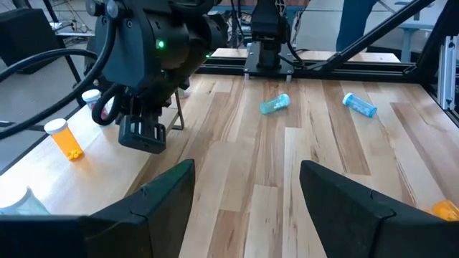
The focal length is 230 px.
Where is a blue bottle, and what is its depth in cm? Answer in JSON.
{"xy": [280, 102], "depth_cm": 48.3}
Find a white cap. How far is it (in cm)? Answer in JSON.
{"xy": [54, 126], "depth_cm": 31.2}
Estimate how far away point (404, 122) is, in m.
0.445
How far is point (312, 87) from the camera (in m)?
0.558
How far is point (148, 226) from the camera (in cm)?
5.7
